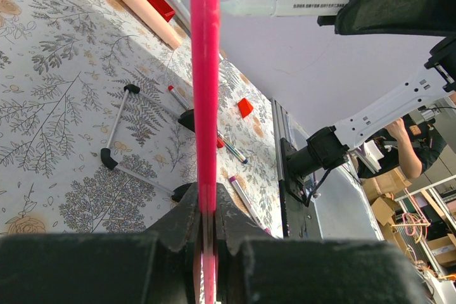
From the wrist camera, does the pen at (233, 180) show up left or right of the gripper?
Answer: right
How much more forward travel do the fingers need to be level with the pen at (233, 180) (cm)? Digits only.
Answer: 18.1
